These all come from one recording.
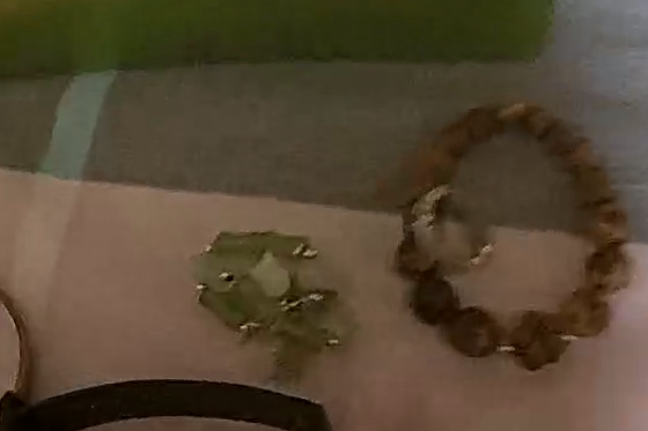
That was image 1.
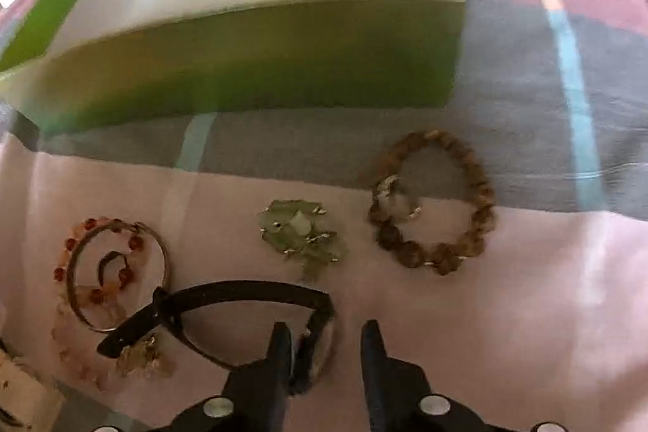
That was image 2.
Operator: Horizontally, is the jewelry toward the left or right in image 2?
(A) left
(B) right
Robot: B
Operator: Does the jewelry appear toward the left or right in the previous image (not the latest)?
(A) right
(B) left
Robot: A
